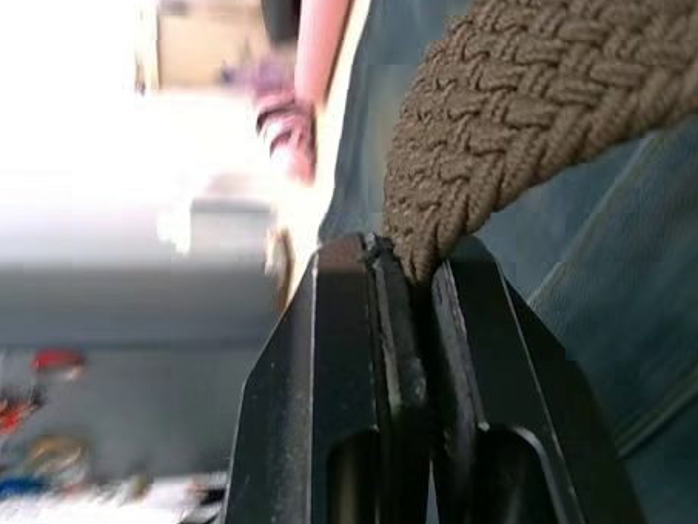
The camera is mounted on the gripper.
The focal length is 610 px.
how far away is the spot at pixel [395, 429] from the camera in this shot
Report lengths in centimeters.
6 centimeters
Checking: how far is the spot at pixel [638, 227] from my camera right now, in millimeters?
147 millimeters
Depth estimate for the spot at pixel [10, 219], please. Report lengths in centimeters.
91 centimeters
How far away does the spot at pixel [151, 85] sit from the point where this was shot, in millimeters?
636 millimeters
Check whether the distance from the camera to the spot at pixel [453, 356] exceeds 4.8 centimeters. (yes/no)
Yes
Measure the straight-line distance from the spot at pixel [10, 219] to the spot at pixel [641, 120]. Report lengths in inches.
39 inches
